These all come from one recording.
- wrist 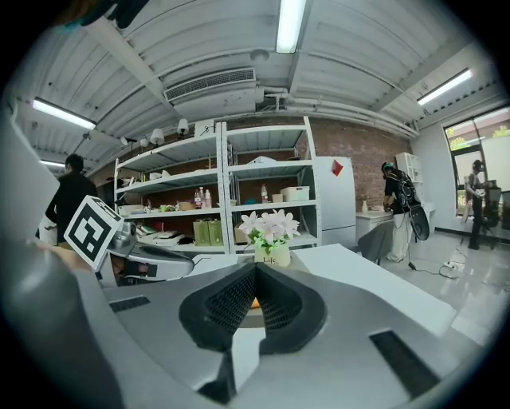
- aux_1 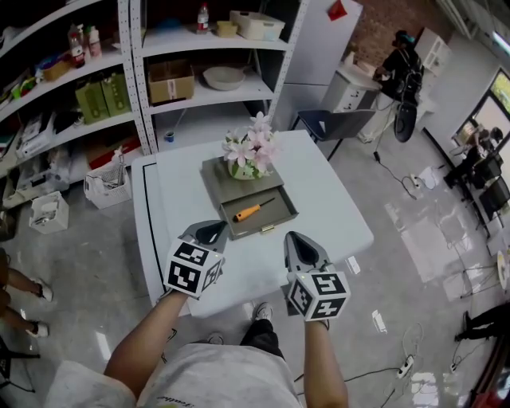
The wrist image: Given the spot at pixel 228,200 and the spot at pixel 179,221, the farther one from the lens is the spot at pixel 179,221.
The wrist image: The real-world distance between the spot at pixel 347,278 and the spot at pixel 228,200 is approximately 112cm.
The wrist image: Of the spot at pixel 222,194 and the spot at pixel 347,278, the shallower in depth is the spot at pixel 347,278.
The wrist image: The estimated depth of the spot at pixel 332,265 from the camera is 40cm.
